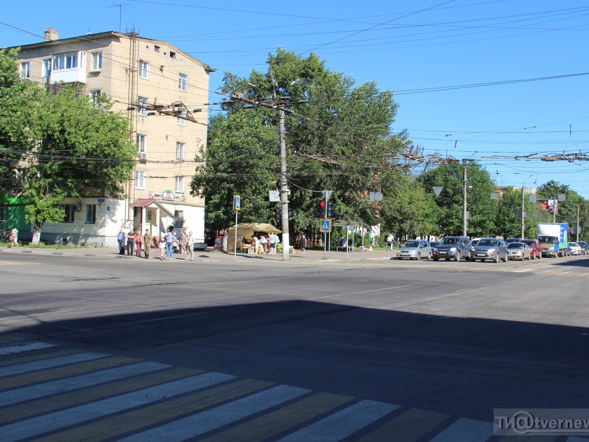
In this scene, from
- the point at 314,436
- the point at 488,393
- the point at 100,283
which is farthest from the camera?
the point at 100,283

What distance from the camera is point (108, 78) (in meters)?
40.2

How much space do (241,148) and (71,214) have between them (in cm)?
1481

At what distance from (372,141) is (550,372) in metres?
39.8

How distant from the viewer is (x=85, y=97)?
37.9 metres

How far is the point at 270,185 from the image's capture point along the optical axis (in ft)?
141

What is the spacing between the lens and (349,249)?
52.1m

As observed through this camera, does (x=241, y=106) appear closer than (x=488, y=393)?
No

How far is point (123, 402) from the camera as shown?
4954mm

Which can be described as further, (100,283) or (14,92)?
(14,92)

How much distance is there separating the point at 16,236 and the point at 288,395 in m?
38.2

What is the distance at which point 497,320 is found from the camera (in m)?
10.4

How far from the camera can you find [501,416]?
4747mm

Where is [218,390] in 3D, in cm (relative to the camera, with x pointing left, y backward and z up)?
(78, -540, -175)

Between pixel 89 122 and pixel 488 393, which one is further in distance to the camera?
pixel 89 122

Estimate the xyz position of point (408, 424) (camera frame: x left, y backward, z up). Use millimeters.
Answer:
(-987, -4506, -1761)

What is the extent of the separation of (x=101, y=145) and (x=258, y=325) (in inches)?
1213

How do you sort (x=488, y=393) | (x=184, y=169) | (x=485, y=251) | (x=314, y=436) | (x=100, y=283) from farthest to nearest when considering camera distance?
1. (x=184, y=169)
2. (x=485, y=251)
3. (x=100, y=283)
4. (x=488, y=393)
5. (x=314, y=436)

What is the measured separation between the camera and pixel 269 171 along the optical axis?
4221 cm

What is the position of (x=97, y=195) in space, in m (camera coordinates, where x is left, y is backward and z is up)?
(15.15, -40.25, 1.96)

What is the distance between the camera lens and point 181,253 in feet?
120

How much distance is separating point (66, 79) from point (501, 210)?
60.8 meters

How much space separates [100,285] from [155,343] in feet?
27.6
